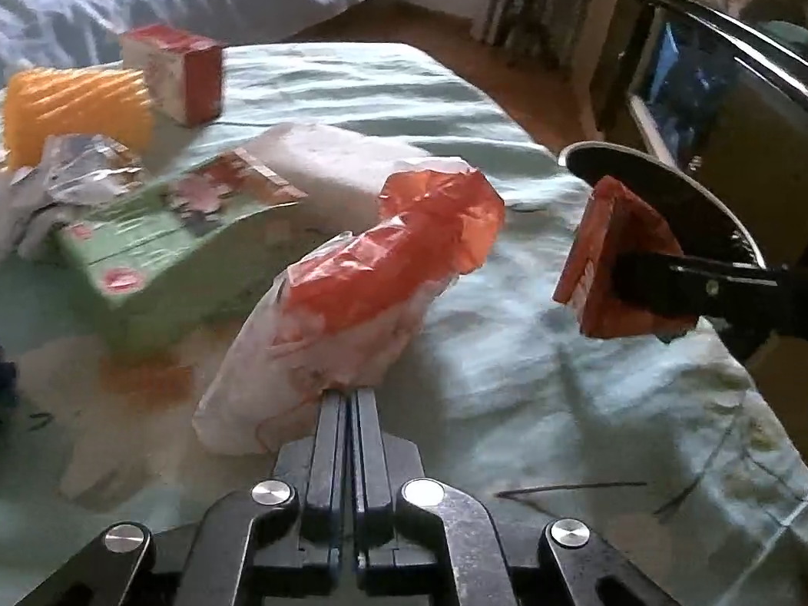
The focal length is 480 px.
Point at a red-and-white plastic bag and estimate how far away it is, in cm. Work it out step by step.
Pixel: (345, 311)
Edges: (291, 265), (398, 356)
Size in the image = √((398 − 291)² + (356 − 265)²) = 140 px
Physical size ≈ 4.0 cm
Depth = focal length × physical size ÷ size in the image = 480 × 4.0 ÷ 140 = 13.7 cm
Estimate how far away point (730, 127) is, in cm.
47.8
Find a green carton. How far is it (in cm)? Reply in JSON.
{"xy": [187, 252], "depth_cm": 14.7}
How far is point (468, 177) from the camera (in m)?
0.145
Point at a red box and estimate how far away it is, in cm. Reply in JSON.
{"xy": [182, 64], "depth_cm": 24.1}
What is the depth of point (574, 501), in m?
0.128
